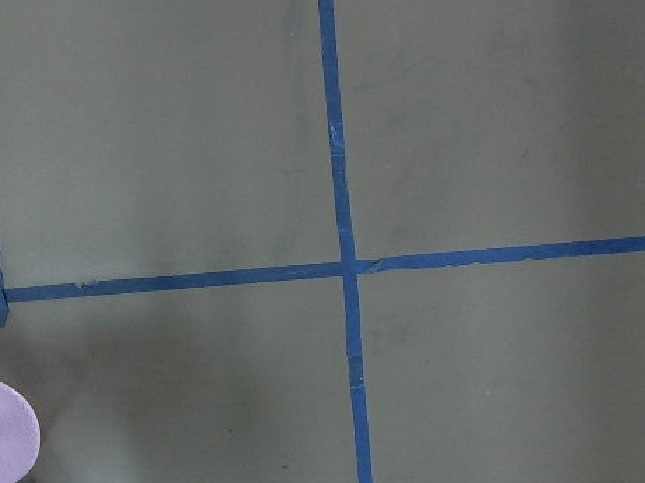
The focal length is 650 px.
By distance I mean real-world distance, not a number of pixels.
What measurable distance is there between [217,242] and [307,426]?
145 millimetres

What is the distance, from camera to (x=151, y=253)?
453 mm

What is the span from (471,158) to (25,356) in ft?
1.12

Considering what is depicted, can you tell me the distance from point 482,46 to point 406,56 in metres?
0.05

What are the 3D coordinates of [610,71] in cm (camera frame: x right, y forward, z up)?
(19.1, 43.0, 11.2)

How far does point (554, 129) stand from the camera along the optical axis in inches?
17.08

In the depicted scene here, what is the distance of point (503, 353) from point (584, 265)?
81mm

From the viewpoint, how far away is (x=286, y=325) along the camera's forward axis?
45.2 centimetres

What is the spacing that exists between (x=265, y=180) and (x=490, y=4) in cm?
18.8

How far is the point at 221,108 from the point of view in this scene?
17.49 inches

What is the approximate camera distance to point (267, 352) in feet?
1.49

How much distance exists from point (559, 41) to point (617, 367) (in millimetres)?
225

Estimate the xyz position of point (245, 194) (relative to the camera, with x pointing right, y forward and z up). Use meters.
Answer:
(-0.053, 0.447, 0.032)

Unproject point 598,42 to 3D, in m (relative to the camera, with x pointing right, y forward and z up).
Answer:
(0.182, 0.429, 0.131)

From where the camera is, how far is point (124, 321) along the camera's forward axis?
0.46m

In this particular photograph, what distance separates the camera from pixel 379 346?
45.0cm

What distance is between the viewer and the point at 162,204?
451 mm

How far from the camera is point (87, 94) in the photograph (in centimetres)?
44.8
